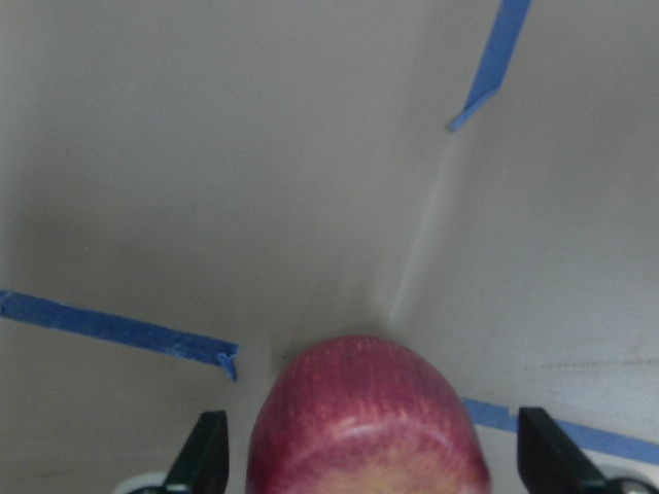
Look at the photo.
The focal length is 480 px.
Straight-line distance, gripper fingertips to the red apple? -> 0.034 m
